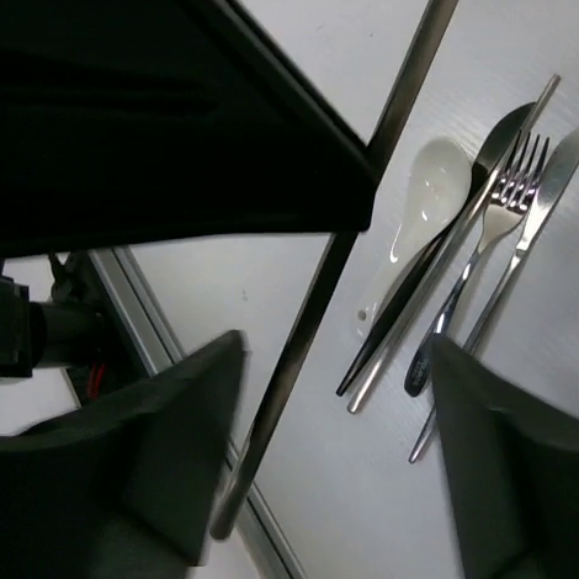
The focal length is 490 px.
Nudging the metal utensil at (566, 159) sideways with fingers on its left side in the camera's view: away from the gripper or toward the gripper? away from the gripper
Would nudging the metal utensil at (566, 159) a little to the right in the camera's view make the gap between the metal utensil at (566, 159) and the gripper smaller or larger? larger
